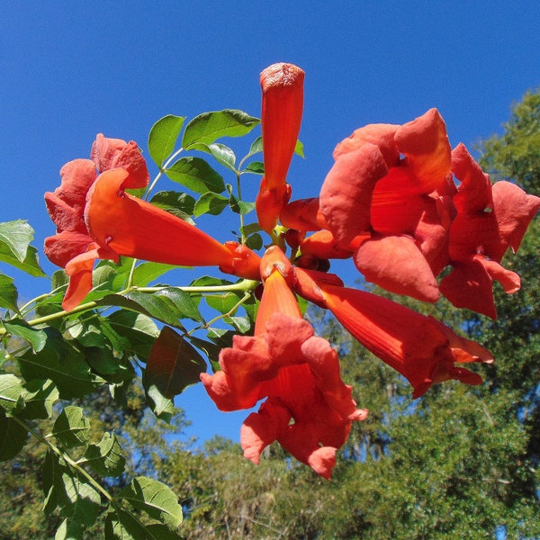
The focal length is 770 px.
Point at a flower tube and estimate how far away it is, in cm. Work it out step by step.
Pixel: (285, 380)
Opposite edges: (264, 256), (318, 473)
Size in the image = sqrt((318 - 264)^2 + (473 - 256)^2) = 224 px
True size ≈ 6.5 cm
Distance = focal length * true size / size in the image = 770 * 6.5 / 224 = 22.3 cm
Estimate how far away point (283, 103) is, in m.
0.254
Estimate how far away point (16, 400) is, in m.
0.303
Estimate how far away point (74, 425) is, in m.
0.336
